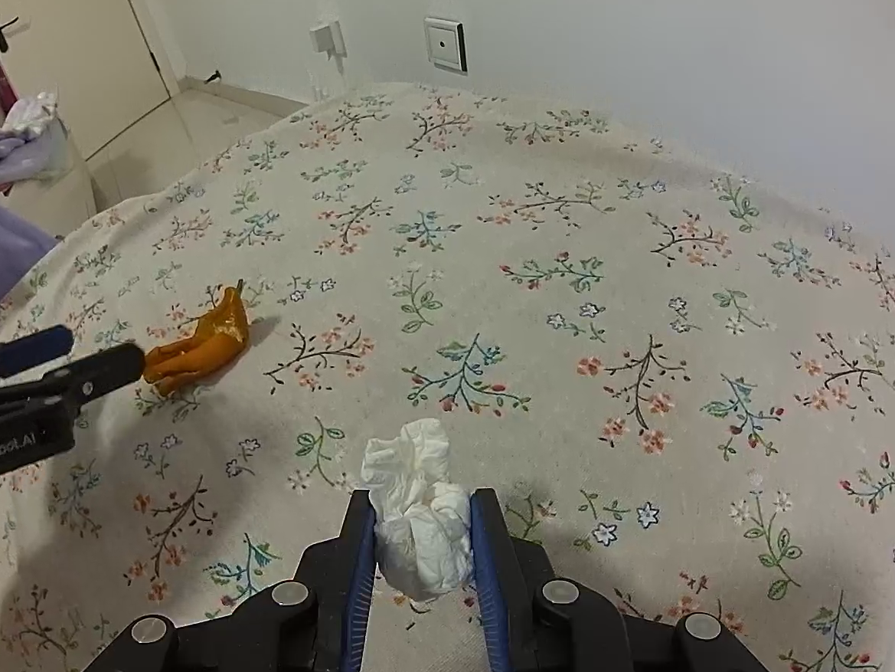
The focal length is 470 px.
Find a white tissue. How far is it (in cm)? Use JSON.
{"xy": [423, 549], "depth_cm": 10.6}
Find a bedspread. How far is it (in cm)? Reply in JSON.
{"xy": [679, 368], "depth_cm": 18.8}
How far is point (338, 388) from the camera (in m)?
0.214
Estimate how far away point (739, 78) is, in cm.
31.8
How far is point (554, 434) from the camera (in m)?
0.183
